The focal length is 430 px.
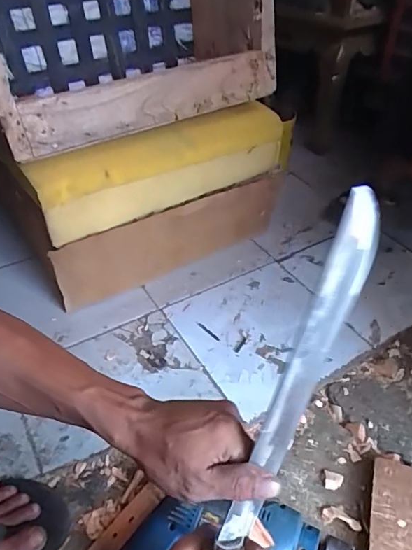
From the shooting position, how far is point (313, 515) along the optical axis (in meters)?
0.597

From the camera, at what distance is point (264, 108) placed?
0.889 metres

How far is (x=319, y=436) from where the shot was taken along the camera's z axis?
68.3cm

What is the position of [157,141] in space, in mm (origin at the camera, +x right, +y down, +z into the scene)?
(-86, -236, 767)

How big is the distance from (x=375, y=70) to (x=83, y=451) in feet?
3.610

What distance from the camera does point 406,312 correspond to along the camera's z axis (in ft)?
2.862

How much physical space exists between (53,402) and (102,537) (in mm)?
311

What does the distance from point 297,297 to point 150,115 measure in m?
0.454

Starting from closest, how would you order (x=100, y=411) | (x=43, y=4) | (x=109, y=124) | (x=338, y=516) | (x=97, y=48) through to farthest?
1. (x=100, y=411)
2. (x=338, y=516)
3. (x=109, y=124)
4. (x=43, y=4)
5. (x=97, y=48)

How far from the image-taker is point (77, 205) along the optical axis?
697 millimetres

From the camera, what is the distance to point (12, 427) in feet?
2.210

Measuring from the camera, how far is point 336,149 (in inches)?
50.28

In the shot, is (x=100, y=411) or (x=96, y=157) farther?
(x=96, y=157)

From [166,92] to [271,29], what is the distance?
0.718 feet

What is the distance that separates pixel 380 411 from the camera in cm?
71.7

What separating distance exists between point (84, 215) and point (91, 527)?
0.459 m

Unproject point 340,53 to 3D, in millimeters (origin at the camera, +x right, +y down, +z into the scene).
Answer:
(345, -569, 1110)

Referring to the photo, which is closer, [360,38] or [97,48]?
[97,48]

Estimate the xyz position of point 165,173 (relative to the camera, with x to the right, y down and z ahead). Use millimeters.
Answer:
(-71, -179, 762)

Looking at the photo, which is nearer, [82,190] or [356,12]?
[82,190]

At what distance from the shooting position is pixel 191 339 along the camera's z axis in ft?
2.659

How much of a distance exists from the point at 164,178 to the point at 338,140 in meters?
0.712

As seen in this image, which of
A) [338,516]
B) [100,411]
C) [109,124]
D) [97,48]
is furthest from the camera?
[97,48]
